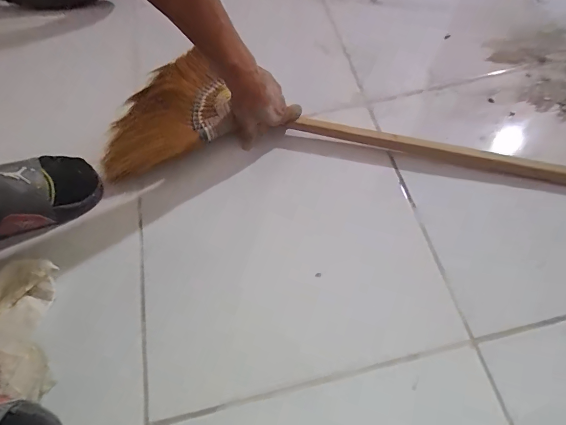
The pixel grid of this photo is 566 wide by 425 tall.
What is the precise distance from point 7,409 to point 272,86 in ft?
1.676

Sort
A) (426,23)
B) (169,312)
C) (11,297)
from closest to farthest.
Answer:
(11,297)
(169,312)
(426,23)

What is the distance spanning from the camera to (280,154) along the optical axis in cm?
54.9

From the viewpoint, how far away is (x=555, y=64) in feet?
1.866

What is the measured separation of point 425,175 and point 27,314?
1.938ft

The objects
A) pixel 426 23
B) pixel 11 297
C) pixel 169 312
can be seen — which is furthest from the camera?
pixel 426 23

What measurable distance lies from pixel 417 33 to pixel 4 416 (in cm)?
92.2

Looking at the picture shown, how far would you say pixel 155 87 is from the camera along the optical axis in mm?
567

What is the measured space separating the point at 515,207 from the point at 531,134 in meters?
0.137

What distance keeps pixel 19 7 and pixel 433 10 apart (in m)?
0.865

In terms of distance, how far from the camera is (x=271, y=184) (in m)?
0.560

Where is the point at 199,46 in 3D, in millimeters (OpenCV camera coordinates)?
(-91, -181, 366)

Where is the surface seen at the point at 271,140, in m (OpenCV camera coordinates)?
(-0.018, -0.118, 0.550)

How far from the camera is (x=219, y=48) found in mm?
364

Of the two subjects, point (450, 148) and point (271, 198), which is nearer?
point (450, 148)

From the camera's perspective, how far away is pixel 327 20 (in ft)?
2.402

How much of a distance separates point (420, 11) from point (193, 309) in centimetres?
69.9

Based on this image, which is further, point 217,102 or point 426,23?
point 426,23

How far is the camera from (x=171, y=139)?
523 millimetres

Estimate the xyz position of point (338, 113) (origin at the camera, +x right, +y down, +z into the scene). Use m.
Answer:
(0.098, -0.174, 0.581)

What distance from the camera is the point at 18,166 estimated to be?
488 mm

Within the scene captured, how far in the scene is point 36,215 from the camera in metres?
0.485
